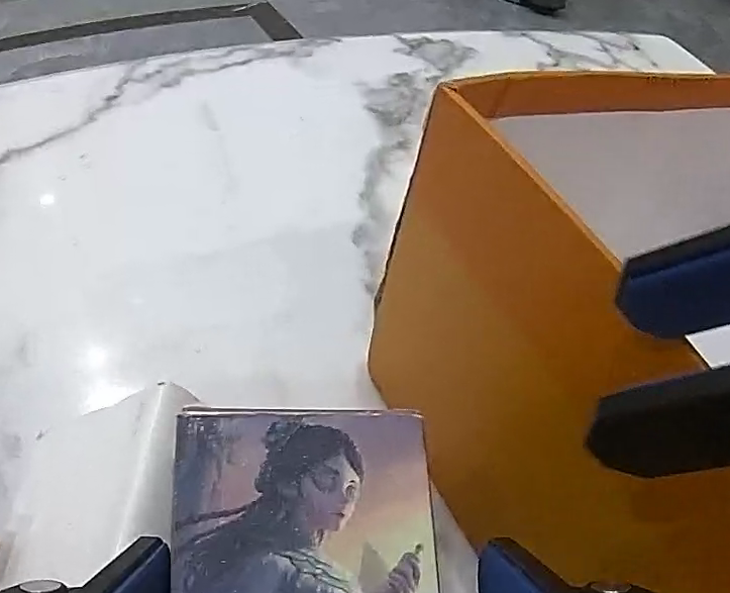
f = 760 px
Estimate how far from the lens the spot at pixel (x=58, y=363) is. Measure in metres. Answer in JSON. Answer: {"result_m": 0.250}
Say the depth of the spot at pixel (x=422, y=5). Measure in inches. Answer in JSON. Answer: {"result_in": 60.8}
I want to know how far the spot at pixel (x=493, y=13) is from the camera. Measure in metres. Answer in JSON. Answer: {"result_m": 1.587}
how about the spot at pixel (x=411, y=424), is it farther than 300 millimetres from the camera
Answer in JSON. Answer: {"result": false}
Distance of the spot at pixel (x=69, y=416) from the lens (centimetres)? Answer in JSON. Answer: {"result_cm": 23.5}
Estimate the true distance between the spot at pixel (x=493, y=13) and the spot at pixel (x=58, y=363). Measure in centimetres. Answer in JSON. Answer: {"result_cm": 154.3}
